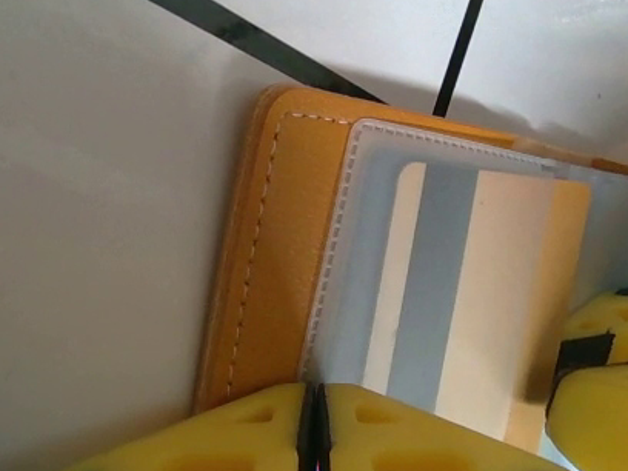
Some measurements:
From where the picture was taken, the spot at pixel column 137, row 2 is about 3 inches away.
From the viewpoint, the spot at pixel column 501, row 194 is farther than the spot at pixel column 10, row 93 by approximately 2 inches.
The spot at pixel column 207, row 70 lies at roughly 3 inches from the camera.
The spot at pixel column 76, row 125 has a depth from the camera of 3 inches.
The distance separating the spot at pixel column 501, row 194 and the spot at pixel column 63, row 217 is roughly 3 inches.
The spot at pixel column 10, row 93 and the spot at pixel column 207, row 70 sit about 1 inch from each other.
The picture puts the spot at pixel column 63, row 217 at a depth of 3 inches.
